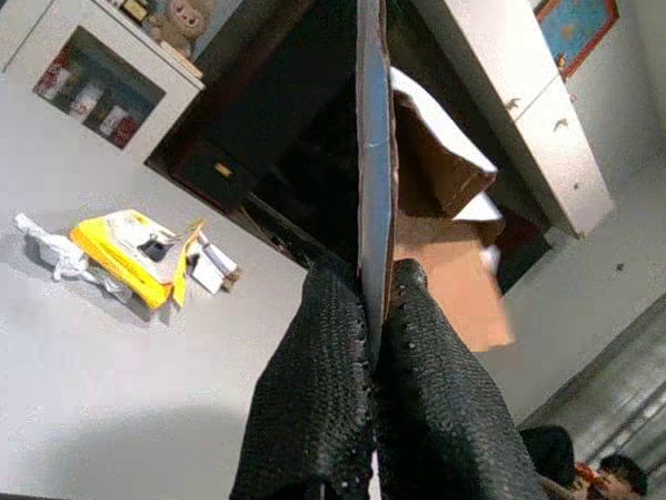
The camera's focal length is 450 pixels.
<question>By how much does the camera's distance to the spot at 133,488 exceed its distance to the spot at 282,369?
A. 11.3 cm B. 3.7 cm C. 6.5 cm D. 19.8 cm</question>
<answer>D</answer>
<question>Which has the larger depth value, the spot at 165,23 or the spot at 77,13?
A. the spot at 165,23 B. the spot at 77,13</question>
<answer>A</answer>
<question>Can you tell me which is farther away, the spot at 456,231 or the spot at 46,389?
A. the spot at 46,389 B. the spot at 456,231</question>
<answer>A</answer>
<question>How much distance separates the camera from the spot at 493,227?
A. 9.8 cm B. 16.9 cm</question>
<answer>B</answer>
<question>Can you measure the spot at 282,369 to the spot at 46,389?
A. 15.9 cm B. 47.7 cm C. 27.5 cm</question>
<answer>C</answer>
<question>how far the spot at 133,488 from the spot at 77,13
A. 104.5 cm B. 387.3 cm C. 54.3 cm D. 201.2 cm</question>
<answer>A</answer>
